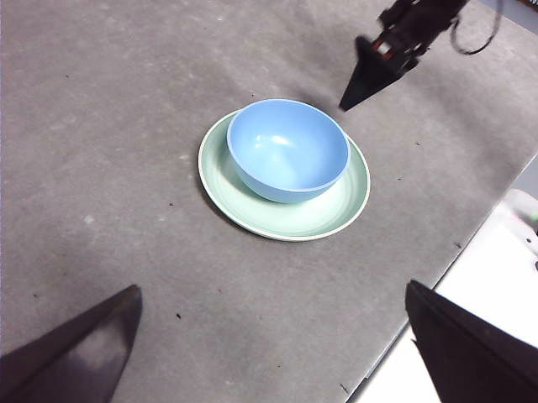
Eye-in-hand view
> Check whether the bowl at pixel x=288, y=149 sits less than 90 centimeters away from the jaw tips.
Yes
> How far must the fingertips go to be at the plate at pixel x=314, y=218 in cm? Roughly is fine. Answer in a sentence.
From the fingertips, the distance to the plate comes to 31 centimeters.
